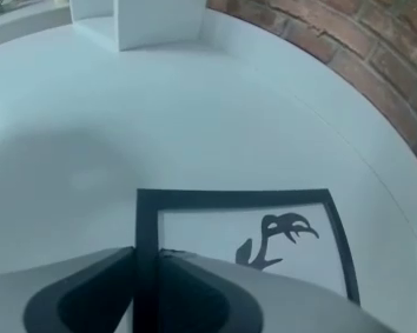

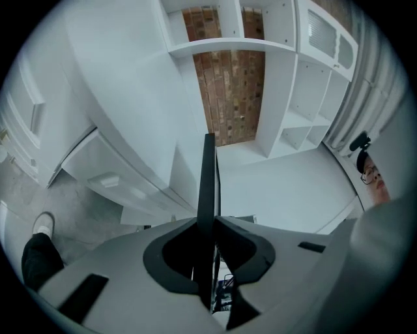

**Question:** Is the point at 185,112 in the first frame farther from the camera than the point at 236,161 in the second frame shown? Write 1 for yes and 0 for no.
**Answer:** 0

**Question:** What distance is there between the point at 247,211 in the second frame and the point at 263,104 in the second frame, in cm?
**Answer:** 86.6

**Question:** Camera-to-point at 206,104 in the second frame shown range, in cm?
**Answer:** 64.5

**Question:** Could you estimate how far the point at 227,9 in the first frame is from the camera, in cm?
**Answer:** 39.1

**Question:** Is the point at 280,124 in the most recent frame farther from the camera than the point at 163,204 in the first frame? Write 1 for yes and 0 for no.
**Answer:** 1

